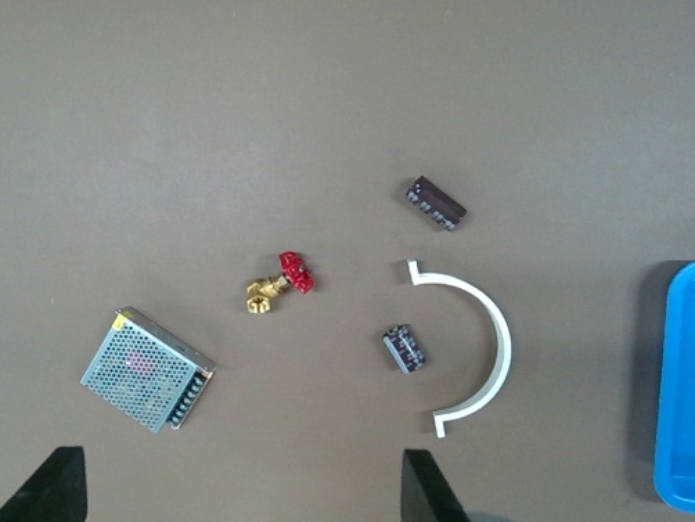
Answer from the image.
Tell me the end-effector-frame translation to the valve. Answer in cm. Right by 2.9 centimeters, up by 2.6 centimeters, forward by 40.8 centimeters.
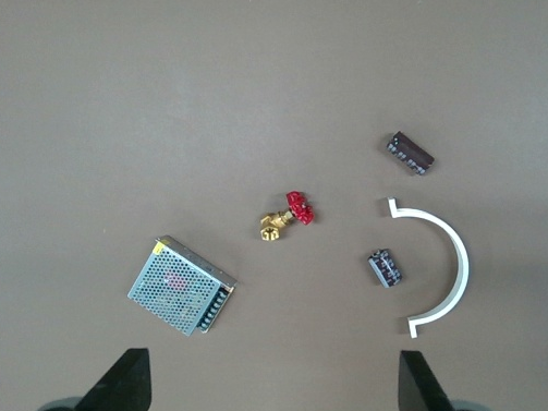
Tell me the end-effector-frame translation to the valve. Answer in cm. Right by 0.7 centimeters, up by 3.3 centimeters, forward by 40.3 centimeters.
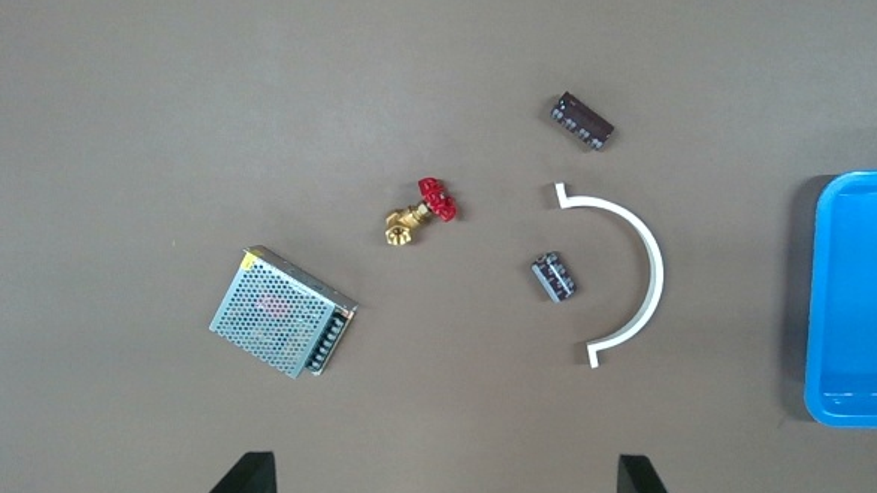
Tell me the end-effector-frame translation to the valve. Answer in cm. Left by 3.6 centimeters, up by 9.0 centimeters, forward by 41.9 centimeters.
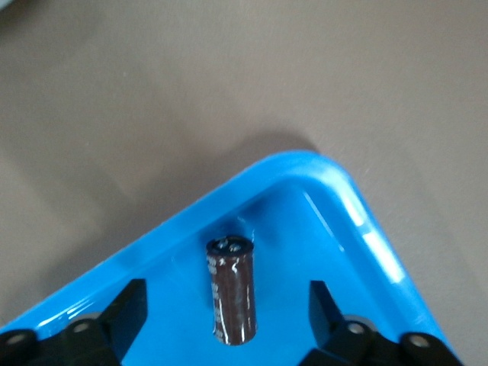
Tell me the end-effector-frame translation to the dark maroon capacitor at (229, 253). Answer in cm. Right by 0.1 centimeters, up by 2.4 centimeters, forward by 0.5 centimeters.
